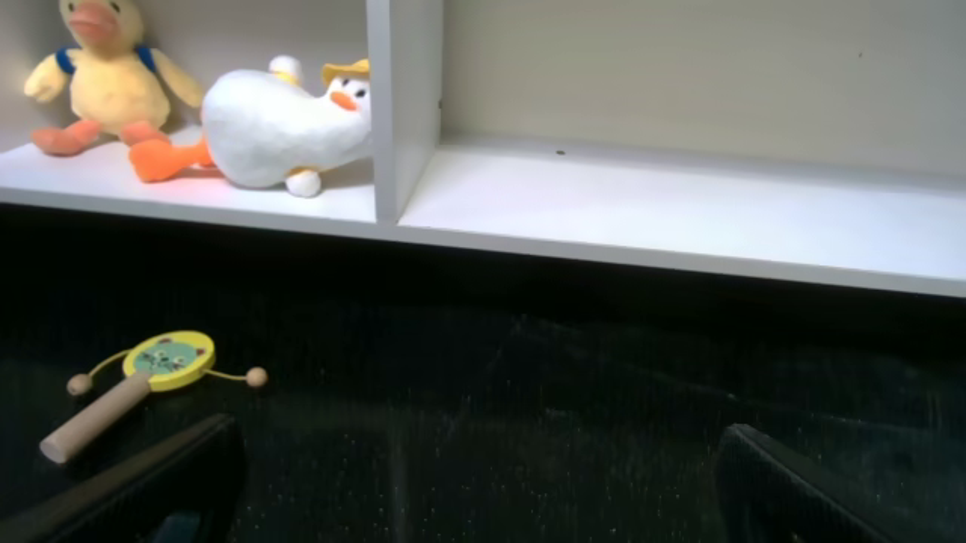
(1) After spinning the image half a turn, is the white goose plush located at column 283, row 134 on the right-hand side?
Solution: yes
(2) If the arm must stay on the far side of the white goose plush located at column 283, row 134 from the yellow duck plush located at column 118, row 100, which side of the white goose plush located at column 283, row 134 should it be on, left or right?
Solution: right
